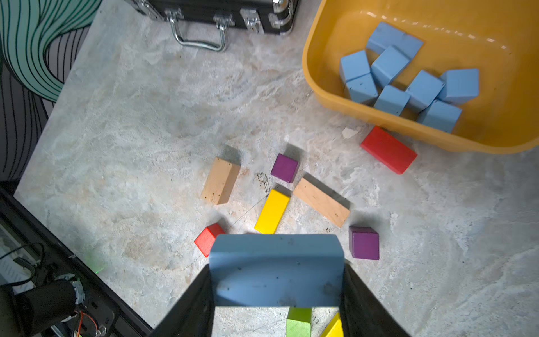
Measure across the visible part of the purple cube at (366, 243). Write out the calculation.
Actual size ≈ 3.3 cm
Opposite edges: (349, 243), (378, 243)
Size in pixels = 378 - 349 = 29 px
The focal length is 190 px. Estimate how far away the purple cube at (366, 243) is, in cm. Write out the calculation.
Depth = focal length · actual size / size in pixels = 190 · 3.3 / 29 = 21.6 cm
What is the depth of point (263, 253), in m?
0.082
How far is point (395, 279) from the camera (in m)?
0.240
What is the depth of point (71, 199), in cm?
35.8
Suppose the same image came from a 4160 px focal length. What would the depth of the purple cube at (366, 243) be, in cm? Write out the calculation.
Depth = focal length · actual size / size in pixels = 4160 · 3.3 / 29 = 473.4 cm
